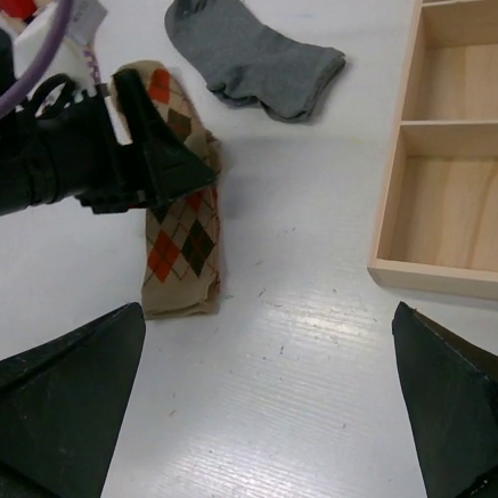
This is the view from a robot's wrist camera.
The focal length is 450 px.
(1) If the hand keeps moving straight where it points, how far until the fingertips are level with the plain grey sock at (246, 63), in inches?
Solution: Around 14 in forward.
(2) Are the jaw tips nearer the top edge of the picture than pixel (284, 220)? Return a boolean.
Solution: False.
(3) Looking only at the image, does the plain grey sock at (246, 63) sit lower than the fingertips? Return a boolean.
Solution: False.
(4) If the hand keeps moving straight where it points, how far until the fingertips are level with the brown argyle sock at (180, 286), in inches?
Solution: Around 6 in forward.
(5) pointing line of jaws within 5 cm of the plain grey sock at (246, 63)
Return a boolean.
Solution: False
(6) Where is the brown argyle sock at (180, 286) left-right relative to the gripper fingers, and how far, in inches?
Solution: Roughly 3 in left.
